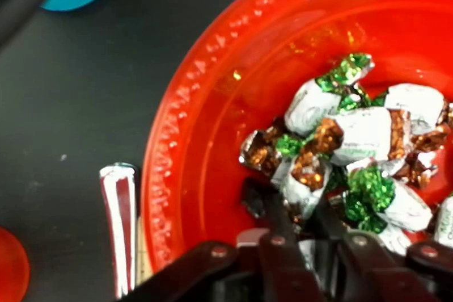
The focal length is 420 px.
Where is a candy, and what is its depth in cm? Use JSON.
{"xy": [416, 99], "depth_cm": 16.0}
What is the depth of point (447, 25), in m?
0.147
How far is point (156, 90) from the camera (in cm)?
19.5
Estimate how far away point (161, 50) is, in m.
0.195
